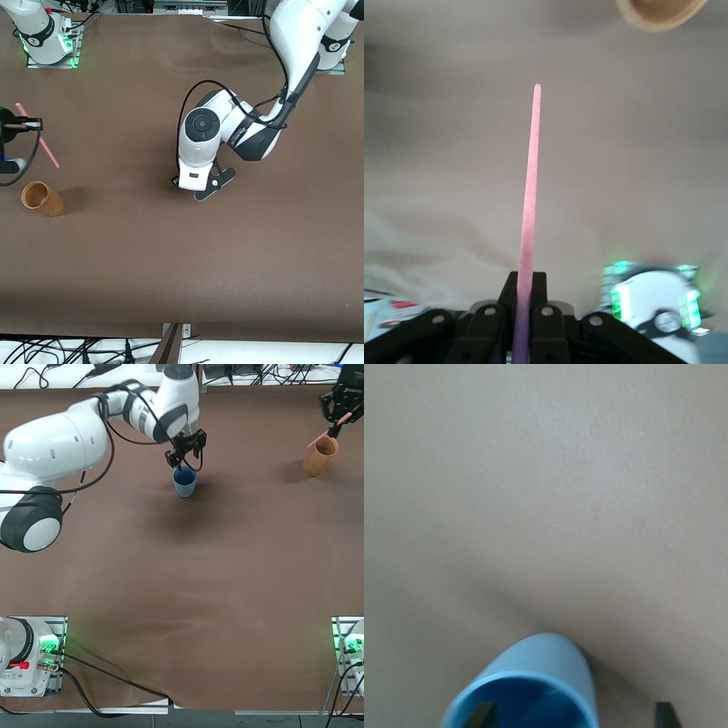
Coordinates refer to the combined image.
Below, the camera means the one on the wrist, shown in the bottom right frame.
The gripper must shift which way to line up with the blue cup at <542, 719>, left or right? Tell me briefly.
The blue cup at <542, 719> is positioned to the gripper's left.

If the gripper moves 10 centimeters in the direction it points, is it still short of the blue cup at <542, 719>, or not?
no

